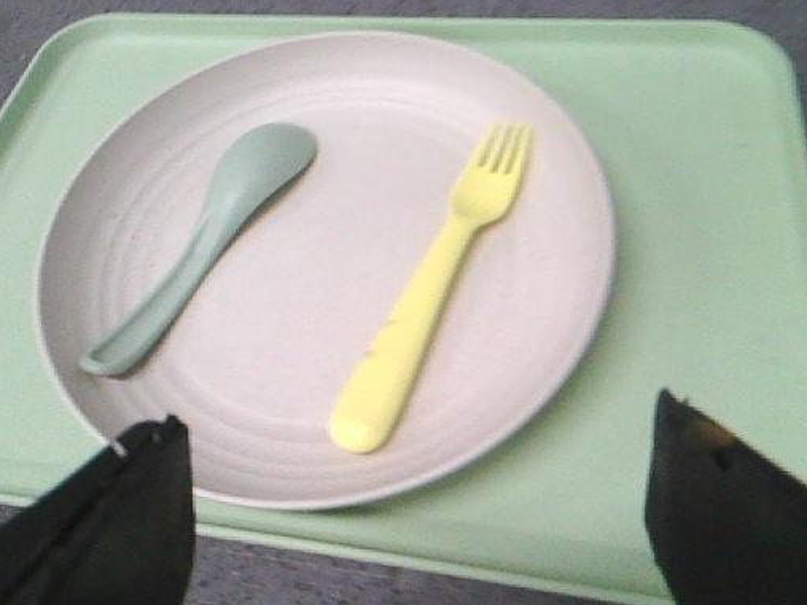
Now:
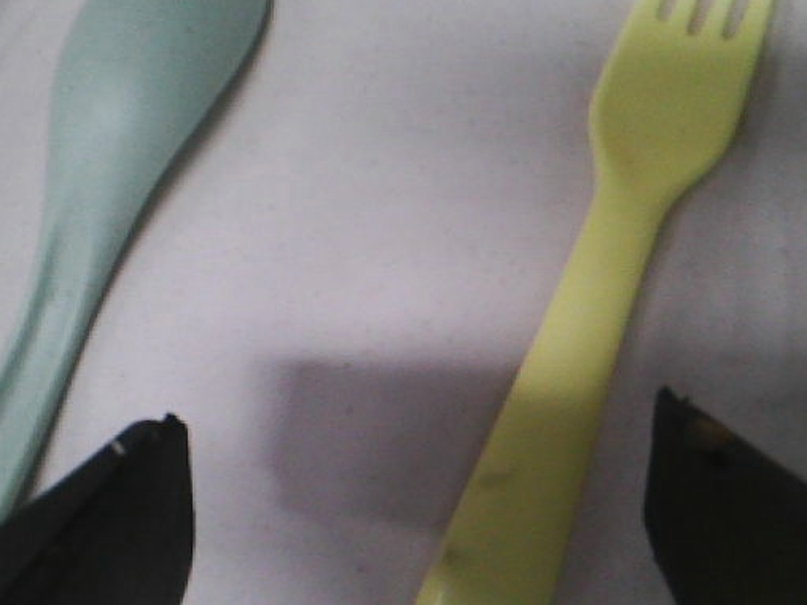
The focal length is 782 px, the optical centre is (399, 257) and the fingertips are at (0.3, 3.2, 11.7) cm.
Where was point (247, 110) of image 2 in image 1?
[298, 192]
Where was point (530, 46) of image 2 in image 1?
[427, 175]
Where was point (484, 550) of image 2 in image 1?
[384, 350]
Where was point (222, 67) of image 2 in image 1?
[291, 169]
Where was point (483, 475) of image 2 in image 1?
[386, 323]
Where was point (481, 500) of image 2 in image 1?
[384, 331]
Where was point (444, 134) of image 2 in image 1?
[386, 205]
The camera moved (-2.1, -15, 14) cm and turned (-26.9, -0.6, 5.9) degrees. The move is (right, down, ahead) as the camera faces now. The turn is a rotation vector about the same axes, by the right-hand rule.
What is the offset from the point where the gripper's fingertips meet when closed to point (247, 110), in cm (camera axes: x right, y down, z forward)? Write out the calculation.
Match in image 1: (298, 192)
Lens distortion: small
Corrected for the turn = (298, 192) rotated by (26.9, 0.6, -5.9) degrees = (262, -211)
Parallax in y = -211 − 110 = -321 px
Pixels from centre = -211 − 257 = -468 px
Depth = (focal length × move down − pixels from centre × move ahead) ÷ parallax = (782 × (-15) − (-468) × 14) ÷ (-321) = (-11730 − (-6552)) ÷ (-321) = -5178 ÷ (-321) = 16.1 cm
Right of the camera = (x − centre x) × depth ÷ focal length = (247 − 399) × 16.1 ÷ 782 = -3.1 cm
Down from the camera = (y − centre y) × depth ÷ focal length = (110 − 257) × 16.1 ÷ 782 = -3.0 cm
Offset = (right, down, depth) − fingertips = (-3.1, -3.0, 16.1) − (0.3, 3.2, 11.7) = (-3.4, -6.2, 4.4) cm
If I closed now, would that point be between the fingertips? no
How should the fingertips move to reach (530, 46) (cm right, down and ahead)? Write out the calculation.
Match in image 1: (427, 175)
Lens distortion: small
Corrected for the turn = (427, 175) rotated by (26.9, 0.6, -5.9) degrees = (410, -252)
Parallax in y = -252 − 46 = -298 px
Pixels from centre = -252 − 257 = -509 px
Depth = (focal length × move down − pixels from centre × move ahead) ÷ parallax = (782 × (-15) − (-509) × 14) ÷ (-298) = (-11730 − (-7126)) ÷ (-298) = -4604 ÷ (-298) = 15.4 cm
Right of the camera = (x − centre x) × depth ÷ focal length = (530 − 399) × 15.4 ÷ 782 = 2.6 cm
Down from the camera = (y − centre y) × depth ÷ focal length = (46 − 257) × 15.4 ÷ 782 = -4.2 cm
Offset = (right, down, depth) − fingertips = (2.6, -4.2, 15.4) − (0.3, 3.2, 11.7) = (2.3, -7.4, 3.7) cm
If I closed now, would that point be between the fingertips? no
